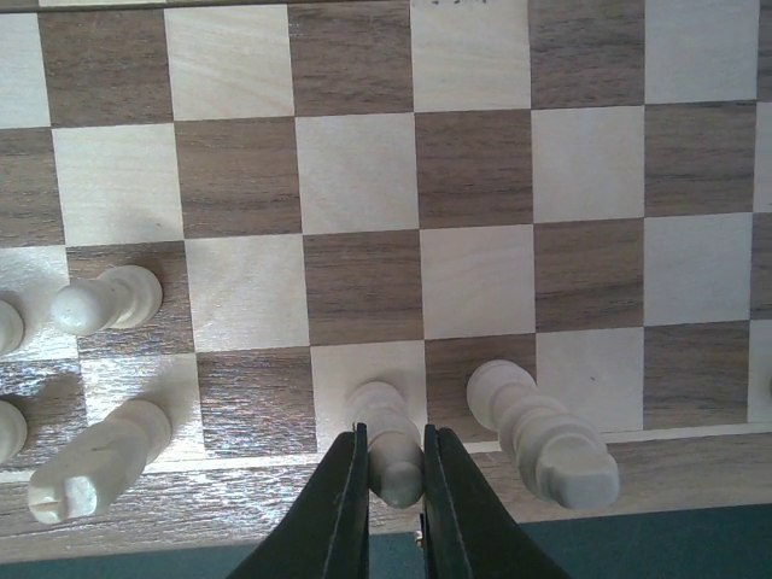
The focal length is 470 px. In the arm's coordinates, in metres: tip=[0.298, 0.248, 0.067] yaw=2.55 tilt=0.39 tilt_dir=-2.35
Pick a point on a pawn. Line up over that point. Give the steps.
Pawn: at (118, 300)
Going straight down, the gripper lands at: (394, 455)
Offset right in the image ≈ -0.061 m
Offset up in the image ≈ 0.030 m
Image right, in the arm's axes = (cos(yaw), sin(yaw)) = (cos(2.55), sin(2.55)) = (-0.830, 0.558)
Image up, in the arm's axes = (-sin(yaw), cos(yaw)) = (-0.558, -0.830)
Move = offset right × image right + offset up × image up = -0.061 × (-0.830, 0.558) + 0.030 × (-0.558, -0.830) = (0.034, -0.059) m
Goal = tip + move = (0.298, 0.248) + (0.034, -0.059) = (0.332, 0.189) m
Distance to move = √(0.034² + (-0.059)²) = 0.068 m
Lined up before the move (within 0.02 m)? 0.068 ≥ 0.02, so no
